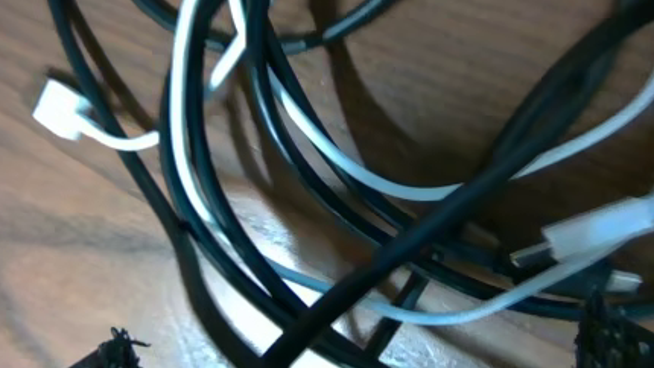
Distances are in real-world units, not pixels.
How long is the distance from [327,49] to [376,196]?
0.141 ft

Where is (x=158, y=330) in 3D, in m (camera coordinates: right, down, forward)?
(-0.053, 0.047, 0.157)

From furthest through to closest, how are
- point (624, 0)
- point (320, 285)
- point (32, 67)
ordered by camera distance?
point (32, 67) > point (320, 285) > point (624, 0)

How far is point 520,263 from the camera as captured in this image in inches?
4.79

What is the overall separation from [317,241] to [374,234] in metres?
0.02

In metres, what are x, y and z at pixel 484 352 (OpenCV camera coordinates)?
(0.042, 0.045, 0.130)

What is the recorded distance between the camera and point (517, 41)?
12.3 cm

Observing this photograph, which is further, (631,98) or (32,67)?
(32,67)

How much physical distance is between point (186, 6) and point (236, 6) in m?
0.02

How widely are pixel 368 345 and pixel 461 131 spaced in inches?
2.53

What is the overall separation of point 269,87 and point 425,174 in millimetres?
46

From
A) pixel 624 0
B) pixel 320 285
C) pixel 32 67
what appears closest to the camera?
pixel 624 0

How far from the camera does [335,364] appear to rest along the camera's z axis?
13.0cm

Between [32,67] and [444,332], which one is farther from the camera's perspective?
[32,67]

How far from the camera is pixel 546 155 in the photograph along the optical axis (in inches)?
4.67

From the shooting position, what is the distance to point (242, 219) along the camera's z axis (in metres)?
0.15

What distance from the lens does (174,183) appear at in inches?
5.32

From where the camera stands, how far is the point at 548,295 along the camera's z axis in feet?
0.40

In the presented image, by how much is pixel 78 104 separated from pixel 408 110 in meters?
0.10

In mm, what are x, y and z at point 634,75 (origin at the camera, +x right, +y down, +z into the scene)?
(74, -26, 116)

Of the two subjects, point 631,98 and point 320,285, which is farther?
point 320,285

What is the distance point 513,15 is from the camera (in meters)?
0.12

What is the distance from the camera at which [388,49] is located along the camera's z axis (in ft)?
0.43
